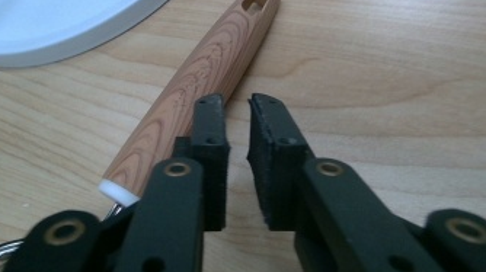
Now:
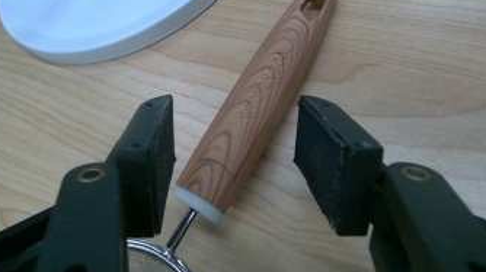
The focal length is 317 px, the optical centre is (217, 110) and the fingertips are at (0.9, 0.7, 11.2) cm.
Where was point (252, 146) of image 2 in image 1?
[185, 134]
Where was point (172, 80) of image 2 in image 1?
[115, 80]
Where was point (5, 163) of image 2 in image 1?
out of view
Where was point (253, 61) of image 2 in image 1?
[192, 54]
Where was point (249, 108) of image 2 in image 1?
[184, 96]
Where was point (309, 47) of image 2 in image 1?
[249, 40]
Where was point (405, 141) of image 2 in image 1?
[345, 131]
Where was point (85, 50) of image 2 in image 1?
[25, 51]
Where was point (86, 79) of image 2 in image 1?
[26, 82]
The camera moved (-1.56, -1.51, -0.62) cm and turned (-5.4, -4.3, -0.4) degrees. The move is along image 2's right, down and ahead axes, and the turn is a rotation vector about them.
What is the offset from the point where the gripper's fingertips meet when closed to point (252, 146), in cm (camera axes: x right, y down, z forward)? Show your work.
In image 1: (185, 134)
Lens distortion: small
Corrected for the turn = (185, 134) rotated by (5.4, 4.3, 0.4) degrees = (209, 104)
Disparity in x = 209 - 252 = -43 px
Pixels from centre = 209 - 217 = -8 px
Depth = (focal length * move right - pixels from centre * move ahead) / disparity = (317 * (-1.56) - (-8) * (-0.62)) / (-43) = (-494.52 - 4.96) / (-43) = -499.48 / (-43) = 11.6 cm
Right of the camera = (x - centre x) * depth / focal length = (252 - 217) * 11.6 / 317 = 1.3 cm
Down from the camera = (y - centre y) * depth / focal length = (146 - 110) * 11.6 / 317 = 1.3 cm
From the fingertips = (right, down, depth) - fingertips = (1.3, 1.3, 11.6) - (0.9, 0.7, 11.2) = (0.4, 0.6, 0.4) cm
Between the fingers? yes
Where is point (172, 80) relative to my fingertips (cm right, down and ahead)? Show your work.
In image 1: (115, 80)
Lens distortion: small
Corrected for the turn = (115, 80) rotated by (5.4, 4.3, 0.4) degrees = (140, 50)
Disparity in x = 140 - 172 = -32 px
Pixels from centre = 140 - 217 = -77 px
Depth = (focal length * move right - pixels from centre * move ahead) / disparity = (317 * (-1.56) - (-77) * (-0.62)) / (-32) = (-494.52 - 47.74) / (-32) = -542.26 / (-32) = 16.9 cm
Right of the camera = (x - centre x) * depth / focal length = (172 - 217) * 16.9 / 317 = -2.4 cm
Down from the camera = (y - centre y) * depth / focal length = (80 - 110) * 16.9 / 317 = -1.6 cm
From the fingertips = (right, down, depth) - fingertips = (-2.4, -1.6, 16.9) - (0.9, 0.7, 11.2) = (-3.3, -2.3, 5.7) cm
Between the fingers? no
